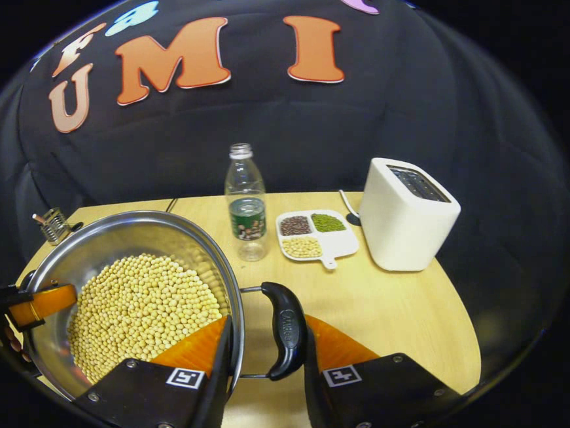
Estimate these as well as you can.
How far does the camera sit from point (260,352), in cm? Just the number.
21.2
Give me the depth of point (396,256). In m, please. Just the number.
0.311
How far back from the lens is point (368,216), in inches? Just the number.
16.4
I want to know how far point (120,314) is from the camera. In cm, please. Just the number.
14.0
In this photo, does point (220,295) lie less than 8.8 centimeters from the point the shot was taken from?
no
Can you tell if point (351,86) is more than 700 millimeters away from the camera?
no
